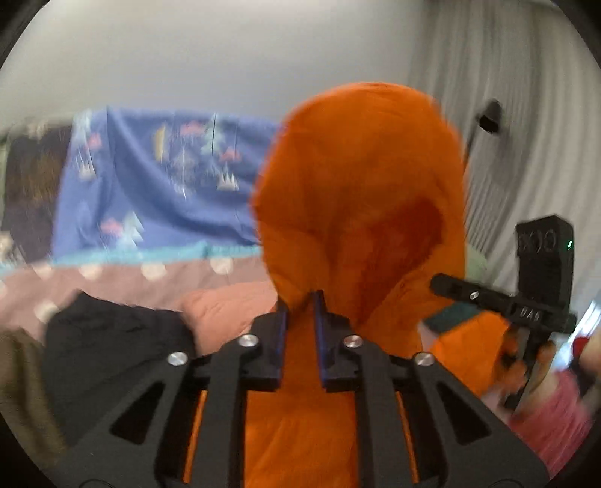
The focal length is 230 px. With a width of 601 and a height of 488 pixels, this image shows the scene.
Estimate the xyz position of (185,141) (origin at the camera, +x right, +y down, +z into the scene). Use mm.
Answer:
(-420, -356, 711)

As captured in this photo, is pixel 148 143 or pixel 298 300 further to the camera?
pixel 148 143

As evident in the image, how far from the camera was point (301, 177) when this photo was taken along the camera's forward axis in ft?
0.37

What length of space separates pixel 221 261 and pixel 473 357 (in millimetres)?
662

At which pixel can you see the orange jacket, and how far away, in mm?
(301, 413), 117 mm

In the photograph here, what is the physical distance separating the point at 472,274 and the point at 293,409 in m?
1.02

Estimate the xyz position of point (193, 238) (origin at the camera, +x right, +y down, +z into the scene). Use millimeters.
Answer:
(-361, -1, 720)

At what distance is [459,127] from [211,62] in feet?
4.35

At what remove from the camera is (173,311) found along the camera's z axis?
34.3 centimetres

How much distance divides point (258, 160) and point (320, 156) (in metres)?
0.81

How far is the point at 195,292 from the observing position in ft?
1.05

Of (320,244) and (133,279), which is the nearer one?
(320,244)

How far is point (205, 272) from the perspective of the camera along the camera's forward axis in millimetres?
576

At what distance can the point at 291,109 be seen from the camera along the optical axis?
994 millimetres

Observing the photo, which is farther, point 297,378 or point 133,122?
point 133,122

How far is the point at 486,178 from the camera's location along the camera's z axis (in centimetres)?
85.2

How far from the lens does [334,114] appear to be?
0.10 m

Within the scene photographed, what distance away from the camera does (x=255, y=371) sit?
0.07 meters
